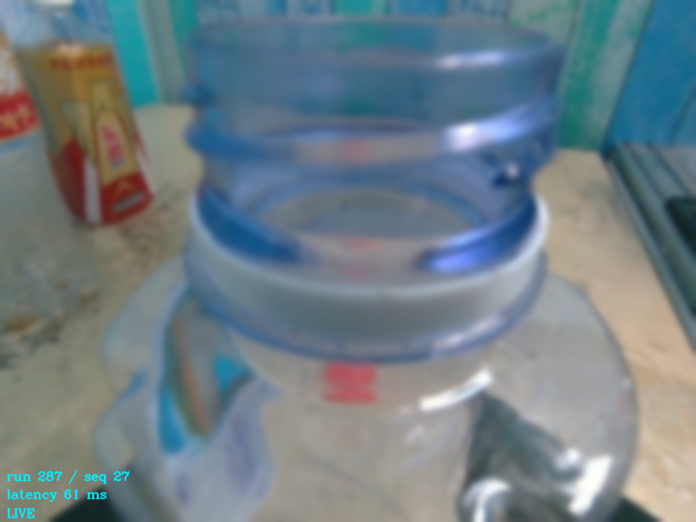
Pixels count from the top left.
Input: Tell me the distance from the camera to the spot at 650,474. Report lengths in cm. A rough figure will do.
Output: 19
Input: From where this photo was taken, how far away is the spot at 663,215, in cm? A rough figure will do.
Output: 41
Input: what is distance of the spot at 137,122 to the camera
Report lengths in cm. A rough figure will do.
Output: 63
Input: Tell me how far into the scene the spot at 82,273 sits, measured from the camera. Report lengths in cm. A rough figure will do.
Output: 31
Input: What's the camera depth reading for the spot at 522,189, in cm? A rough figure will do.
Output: 45
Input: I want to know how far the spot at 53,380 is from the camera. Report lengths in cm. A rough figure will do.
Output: 23
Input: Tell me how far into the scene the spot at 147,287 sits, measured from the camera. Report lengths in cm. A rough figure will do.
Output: 29
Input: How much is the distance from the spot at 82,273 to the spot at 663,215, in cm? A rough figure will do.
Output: 51
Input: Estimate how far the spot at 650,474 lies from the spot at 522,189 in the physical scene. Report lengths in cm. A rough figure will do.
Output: 32
